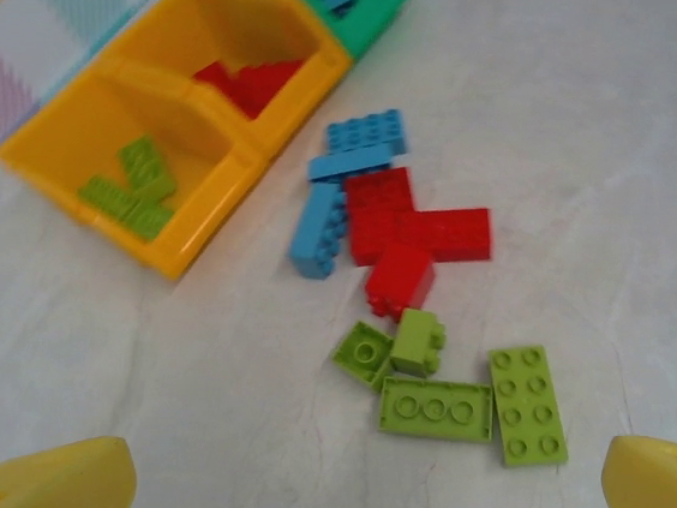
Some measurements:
Which vertical edge of the frame is not the closest one to the lime green bricks at (467, 395), right or left?
(A) right
(B) left
B

Suppose the lime green bricks at (467, 395) and the light blue bricks at (347, 174) swapped positions. From the camera's view, which side of the lime green bricks at (467, 395) would the light blue bricks at (347, 174) sit on, left or right?
(A) right
(B) left
A

Rotate this image 180 degrees: would the light blue bricks at (347, 174) then appear lower than the lime green bricks at (467, 395)?
(A) no
(B) yes
B

